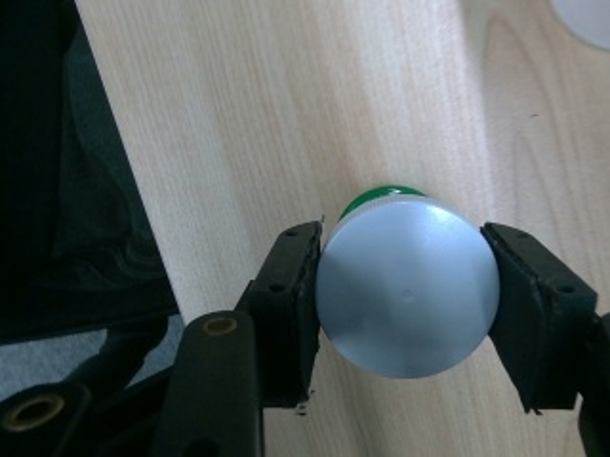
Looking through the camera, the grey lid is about 0.079 metres away.
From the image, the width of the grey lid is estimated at 0.036 metres.
